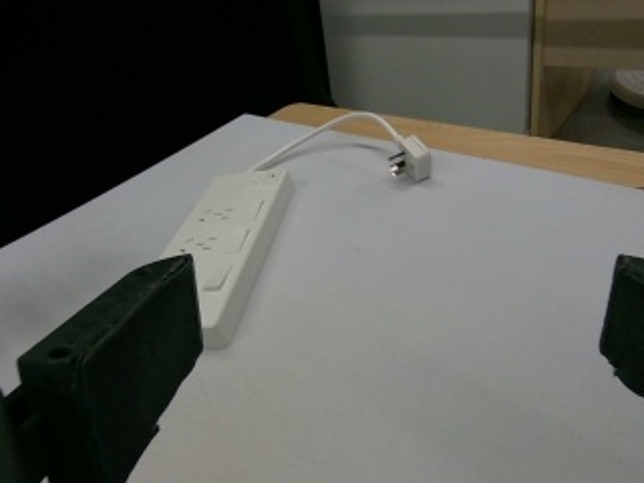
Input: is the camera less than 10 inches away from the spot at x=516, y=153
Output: Nope
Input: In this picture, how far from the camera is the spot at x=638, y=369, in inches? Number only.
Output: 3.1
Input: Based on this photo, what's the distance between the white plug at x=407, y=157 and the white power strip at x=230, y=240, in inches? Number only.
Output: 7.2
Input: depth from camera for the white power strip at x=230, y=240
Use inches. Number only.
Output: 15.1
